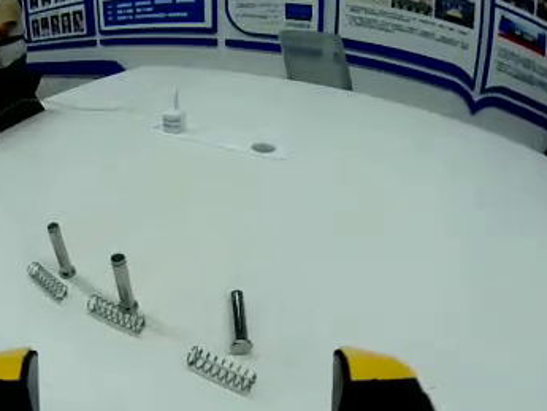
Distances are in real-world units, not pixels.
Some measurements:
How far is the spot at pixel (384, 211) located from the spot at pixel (194, 21)? Answer: Roughly 229 cm in a straight line.
How far is the spot at pixel (172, 61) located from the pins at (121, 278)? Answer: Roughly 256 cm in a straight line.
How far is the spot at pixel (386, 30) located from the spot at pixel (360, 0)? Answer: Roughly 24 cm in a straight line.
